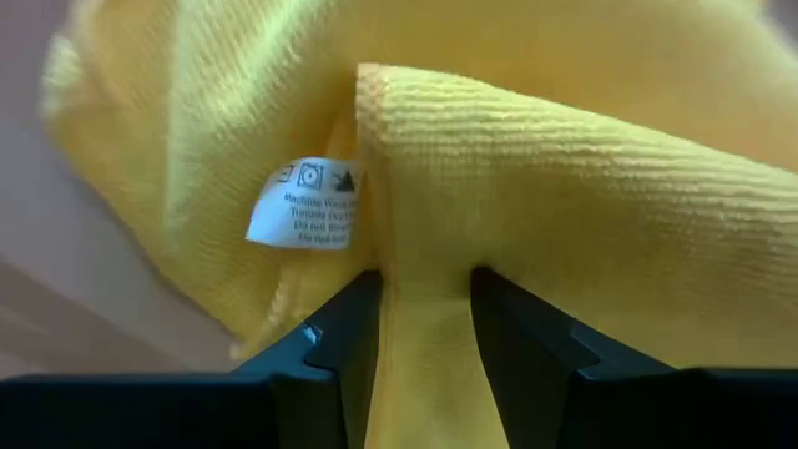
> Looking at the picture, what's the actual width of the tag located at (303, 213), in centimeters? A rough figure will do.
around 2 cm
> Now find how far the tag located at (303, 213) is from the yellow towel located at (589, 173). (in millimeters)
around 60 mm
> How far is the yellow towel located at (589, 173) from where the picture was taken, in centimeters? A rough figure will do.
around 8 cm
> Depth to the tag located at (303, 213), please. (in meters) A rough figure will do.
around 0.09 m
